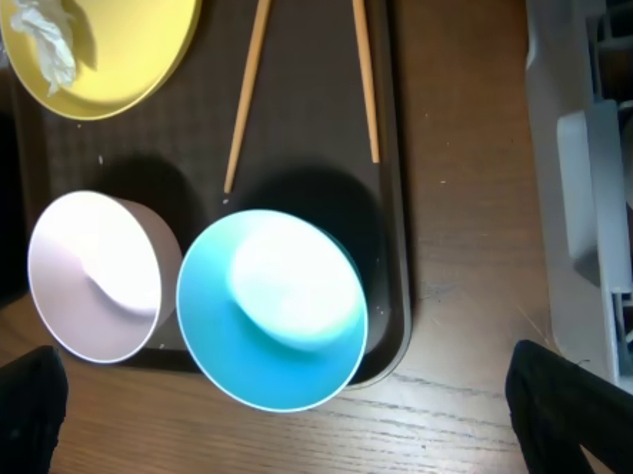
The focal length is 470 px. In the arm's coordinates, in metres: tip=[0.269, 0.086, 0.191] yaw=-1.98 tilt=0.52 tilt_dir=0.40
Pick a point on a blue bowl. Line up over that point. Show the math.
Blue bowl: at (279, 366)
Where the gripper would land: (404, 252)
Gap right in the image ≈ -0.076 m
Gap up in the image ≈ -0.080 m
Image right, in the arm's axes = (cos(yaw), sin(yaw)) = (cos(-1.98), sin(-1.98)) = (-0.398, -0.917)
Image up, in the arm's axes = (-sin(yaw), cos(yaw)) = (0.917, -0.398)
Move = gap right × image right + gap up × image up = -0.076 × (-0.398, -0.917) + (-0.080) × (0.917, -0.398) = (-0.043, 0.102) m
Target = tip + move = (0.269, 0.086) + (-0.043, 0.102) = (0.226, 0.188) m
Distance to move = √((-0.043)² + 0.102²) = 0.111 m
Lined up to begin with (within 0.02 m)? 0.111 ≥ 0.02, so no
